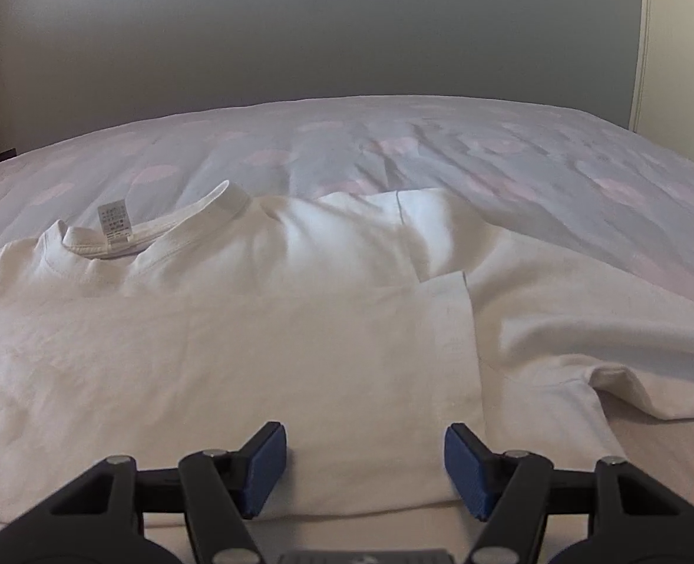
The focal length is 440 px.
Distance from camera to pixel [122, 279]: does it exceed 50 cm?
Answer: no
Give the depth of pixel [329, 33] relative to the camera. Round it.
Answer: Close to 135 cm.
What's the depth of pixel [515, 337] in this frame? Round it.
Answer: It's 20 cm away.
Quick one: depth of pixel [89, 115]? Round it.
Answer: It's roughly 137 cm from the lens.
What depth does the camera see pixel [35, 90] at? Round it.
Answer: That's 127 cm.
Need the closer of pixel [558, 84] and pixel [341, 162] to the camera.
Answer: The nearer one is pixel [341, 162].
